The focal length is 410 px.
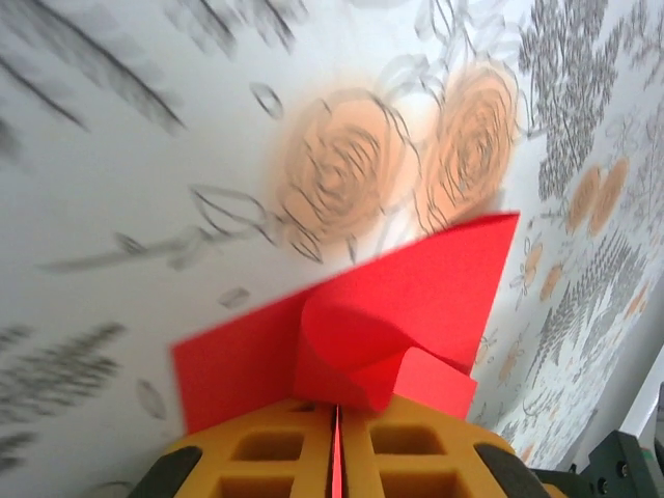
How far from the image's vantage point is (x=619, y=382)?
0.649m

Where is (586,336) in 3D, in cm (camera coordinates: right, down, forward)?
(20.1, 6.8, 31.4)

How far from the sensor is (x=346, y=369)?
0.092 metres

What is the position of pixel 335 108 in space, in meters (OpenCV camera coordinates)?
(0.001, -0.022, 0.064)

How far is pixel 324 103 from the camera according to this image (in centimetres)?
6.2

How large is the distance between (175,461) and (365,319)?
0.046 meters

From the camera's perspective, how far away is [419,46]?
0.235 feet

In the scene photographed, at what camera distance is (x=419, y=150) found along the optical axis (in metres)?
0.083

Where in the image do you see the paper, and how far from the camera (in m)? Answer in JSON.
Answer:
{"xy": [436, 280], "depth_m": 0.102}

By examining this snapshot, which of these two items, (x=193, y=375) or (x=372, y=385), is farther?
(x=372, y=385)

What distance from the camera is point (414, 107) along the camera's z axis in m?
0.077

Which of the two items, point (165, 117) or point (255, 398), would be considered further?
point (255, 398)

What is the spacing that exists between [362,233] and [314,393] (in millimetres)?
33

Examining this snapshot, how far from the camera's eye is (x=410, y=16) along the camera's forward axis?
6.7 cm

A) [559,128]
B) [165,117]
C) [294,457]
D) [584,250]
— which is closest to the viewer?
[165,117]

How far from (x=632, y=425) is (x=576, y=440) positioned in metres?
0.133

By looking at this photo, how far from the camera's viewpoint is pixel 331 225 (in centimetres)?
7.3
